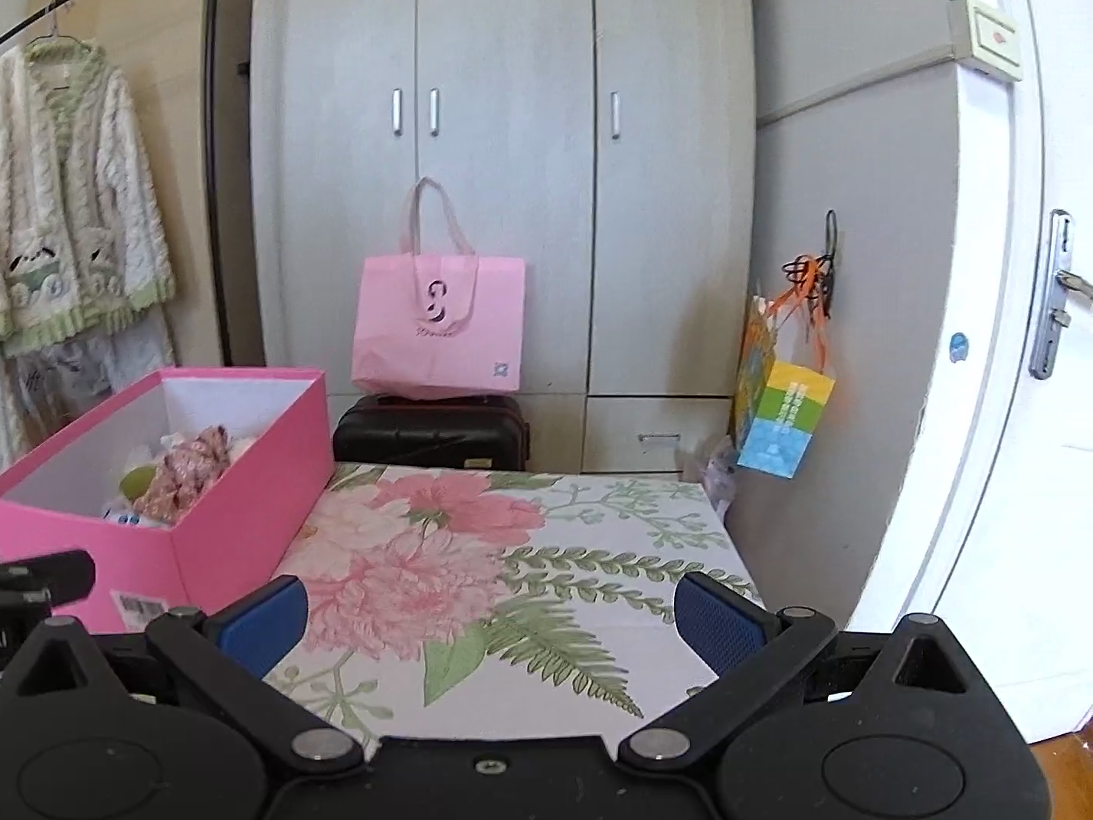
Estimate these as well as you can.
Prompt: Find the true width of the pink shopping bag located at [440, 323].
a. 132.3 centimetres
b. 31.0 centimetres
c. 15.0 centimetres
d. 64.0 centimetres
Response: b.

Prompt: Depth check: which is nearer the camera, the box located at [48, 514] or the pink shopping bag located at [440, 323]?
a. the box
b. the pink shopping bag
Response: a.

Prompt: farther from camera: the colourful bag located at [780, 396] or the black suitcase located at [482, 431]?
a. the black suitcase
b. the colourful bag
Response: a.

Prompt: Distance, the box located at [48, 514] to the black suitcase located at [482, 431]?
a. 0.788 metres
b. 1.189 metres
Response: a.

